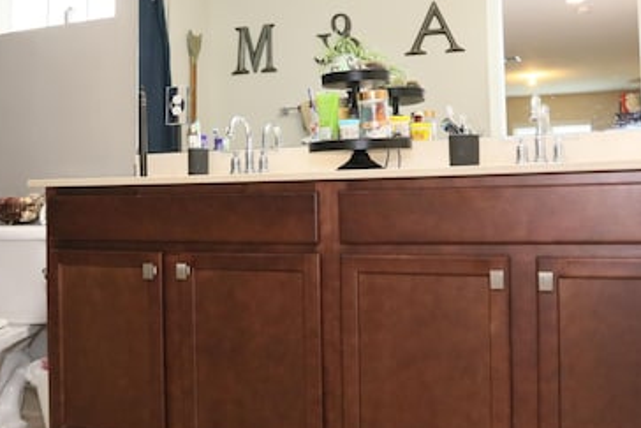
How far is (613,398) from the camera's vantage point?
165cm

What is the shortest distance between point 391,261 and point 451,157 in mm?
533

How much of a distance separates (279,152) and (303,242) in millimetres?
660

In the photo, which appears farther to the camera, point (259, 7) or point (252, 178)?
point (259, 7)

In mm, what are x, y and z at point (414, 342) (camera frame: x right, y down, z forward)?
(223, 305, 1793)

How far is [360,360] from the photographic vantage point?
184cm

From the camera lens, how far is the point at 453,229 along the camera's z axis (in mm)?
1765

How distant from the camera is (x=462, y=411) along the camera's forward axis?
1.75 meters

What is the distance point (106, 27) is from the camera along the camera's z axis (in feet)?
9.21

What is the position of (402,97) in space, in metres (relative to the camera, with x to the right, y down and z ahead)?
(0.26, -0.37, 2.33)

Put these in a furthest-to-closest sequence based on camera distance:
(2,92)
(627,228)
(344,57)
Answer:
(2,92), (344,57), (627,228)

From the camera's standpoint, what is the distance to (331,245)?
1.88 meters

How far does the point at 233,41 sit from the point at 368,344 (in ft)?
4.09

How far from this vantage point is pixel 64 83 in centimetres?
290

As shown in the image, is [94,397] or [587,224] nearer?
[587,224]

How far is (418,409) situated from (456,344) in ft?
0.60

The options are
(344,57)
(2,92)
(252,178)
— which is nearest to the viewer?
(252,178)

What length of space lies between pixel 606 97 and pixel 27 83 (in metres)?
2.20

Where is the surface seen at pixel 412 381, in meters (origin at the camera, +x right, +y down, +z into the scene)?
(0.22, 0.40, 1.79)

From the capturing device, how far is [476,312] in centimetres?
175

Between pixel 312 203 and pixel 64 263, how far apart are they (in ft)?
2.77

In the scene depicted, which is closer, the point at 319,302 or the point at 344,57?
the point at 319,302

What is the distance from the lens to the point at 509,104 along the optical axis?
2203mm
